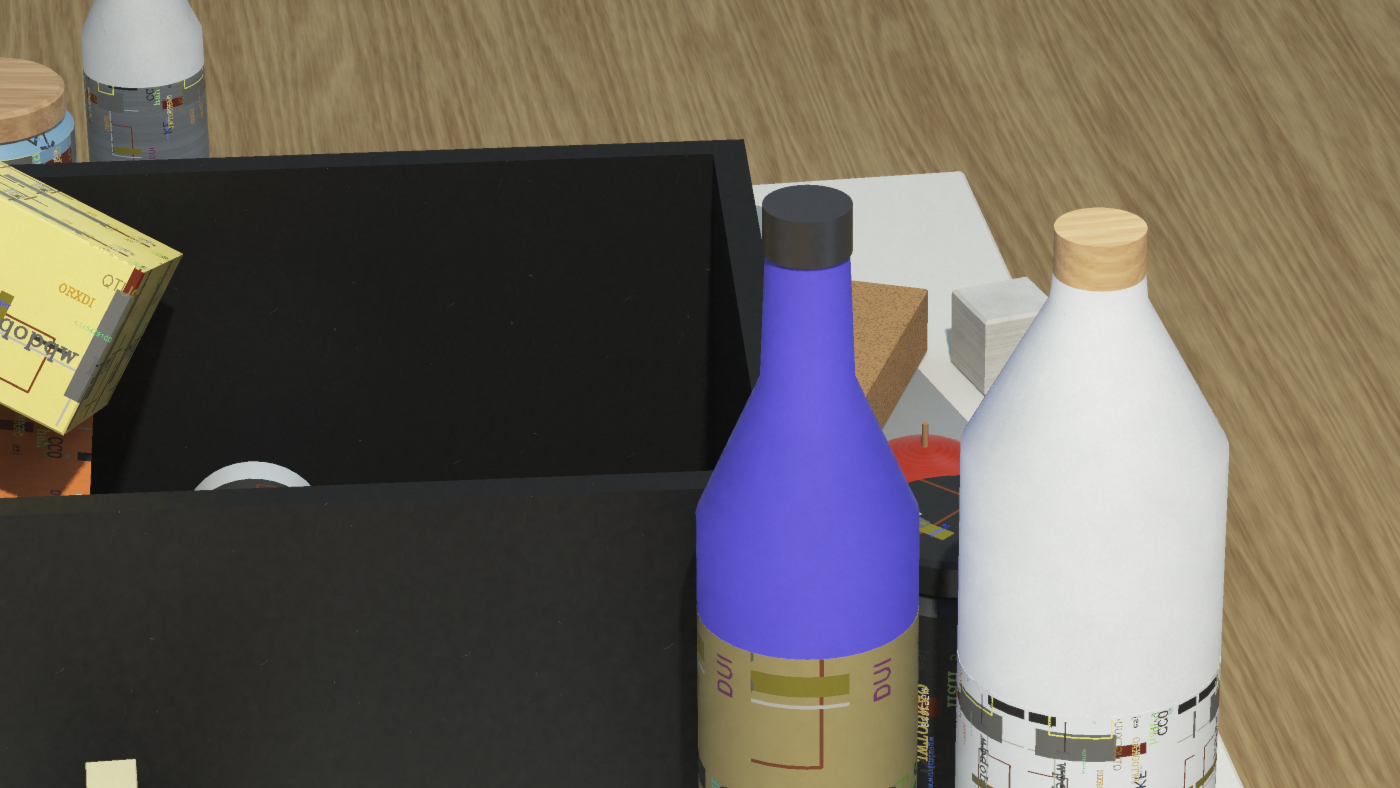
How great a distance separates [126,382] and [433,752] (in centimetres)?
31.1

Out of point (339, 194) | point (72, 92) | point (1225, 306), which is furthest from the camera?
point (72, 92)

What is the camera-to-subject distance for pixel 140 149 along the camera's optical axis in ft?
7.559

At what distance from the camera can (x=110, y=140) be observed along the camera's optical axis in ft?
7.567

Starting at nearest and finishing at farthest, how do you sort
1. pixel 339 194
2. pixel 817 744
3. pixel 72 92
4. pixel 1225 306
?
1. pixel 817 744
2. pixel 339 194
3. pixel 1225 306
4. pixel 72 92

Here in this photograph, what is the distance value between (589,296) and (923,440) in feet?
0.484

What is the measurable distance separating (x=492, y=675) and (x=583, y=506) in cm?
7.4

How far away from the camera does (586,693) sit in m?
1.810

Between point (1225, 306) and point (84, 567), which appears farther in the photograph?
point (1225, 306)

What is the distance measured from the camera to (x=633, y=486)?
177.8 cm

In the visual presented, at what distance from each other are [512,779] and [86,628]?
0.534 feet

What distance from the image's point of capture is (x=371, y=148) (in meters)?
4.298

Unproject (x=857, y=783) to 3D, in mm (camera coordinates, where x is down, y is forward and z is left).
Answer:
(133, 1736, -54)

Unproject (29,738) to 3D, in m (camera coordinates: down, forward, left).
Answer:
(0.122, 1.804, 0.237)

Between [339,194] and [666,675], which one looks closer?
[666,675]

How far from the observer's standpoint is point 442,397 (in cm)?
207.4

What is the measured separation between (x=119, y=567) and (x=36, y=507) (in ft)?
0.117

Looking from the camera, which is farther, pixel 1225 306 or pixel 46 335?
pixel 1225 306

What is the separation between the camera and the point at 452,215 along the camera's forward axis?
2.038 m

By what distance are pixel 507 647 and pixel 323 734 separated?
7.4cm

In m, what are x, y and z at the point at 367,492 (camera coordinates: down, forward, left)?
(0.034, 1.776, 0.116)

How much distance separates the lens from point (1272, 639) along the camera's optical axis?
3.531 m

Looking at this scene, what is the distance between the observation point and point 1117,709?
5.458ft
